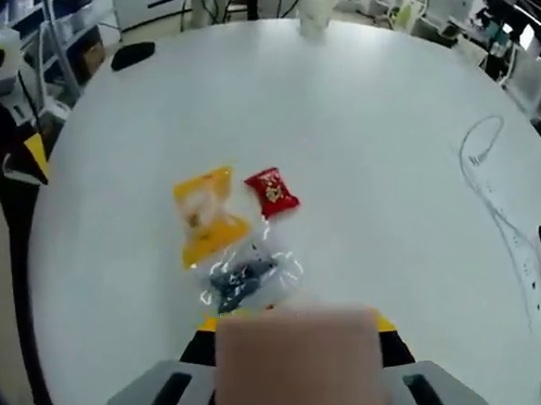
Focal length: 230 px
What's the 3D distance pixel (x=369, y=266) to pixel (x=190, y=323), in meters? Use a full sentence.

Measured in 3D, the distance from pixel (x=369, y=266) to pixel (x=190, y=323) is 0.139 m.

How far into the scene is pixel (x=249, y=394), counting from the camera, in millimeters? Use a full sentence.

The z-distance from the camera to pixel (x=249, y=394) is 45 mm.

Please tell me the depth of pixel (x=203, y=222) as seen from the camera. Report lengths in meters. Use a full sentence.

The camera is separated from pixel (x=203, y=222) by 0.153 m.

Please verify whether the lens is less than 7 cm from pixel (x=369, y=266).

No.

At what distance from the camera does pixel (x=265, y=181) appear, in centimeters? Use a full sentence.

The camera is separated from pixel (x=265, y=181) by 18.1 cm.

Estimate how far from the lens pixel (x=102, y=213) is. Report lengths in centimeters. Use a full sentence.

From where the picture was taken, pixel (x=102, y=213) is about 18.1 cm away.

